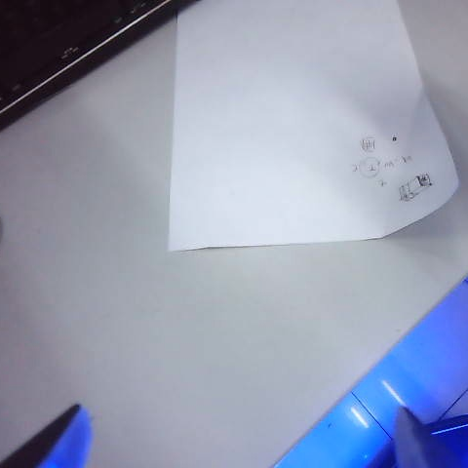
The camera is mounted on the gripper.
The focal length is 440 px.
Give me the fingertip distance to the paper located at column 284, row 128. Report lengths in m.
0.279m.

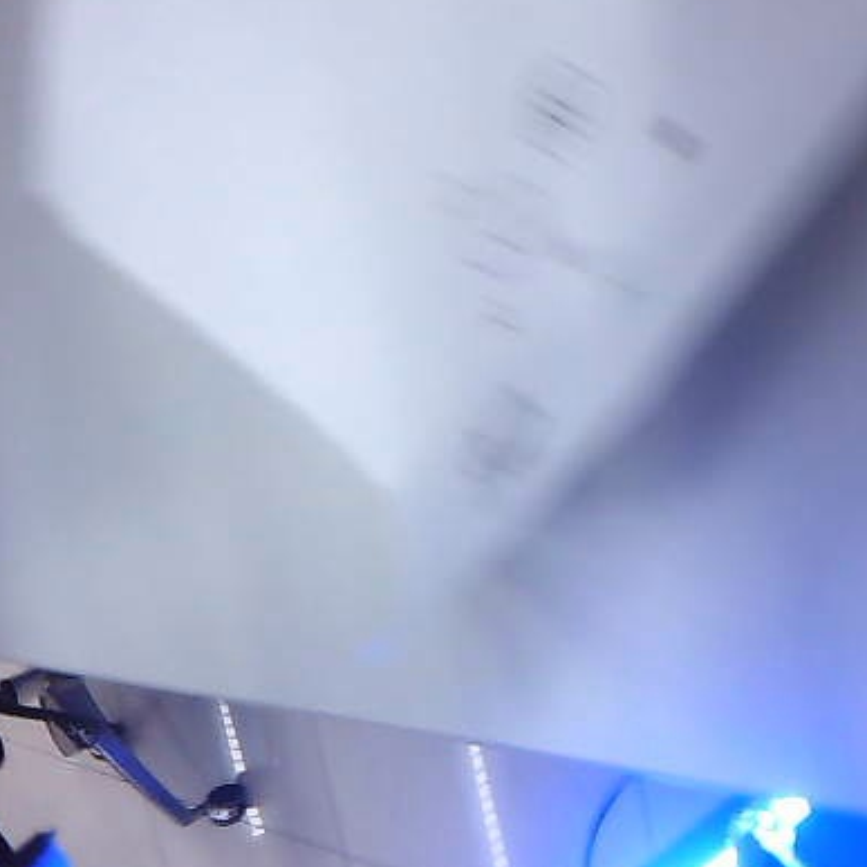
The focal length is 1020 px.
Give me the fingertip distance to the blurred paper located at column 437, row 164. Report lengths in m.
0.120m.

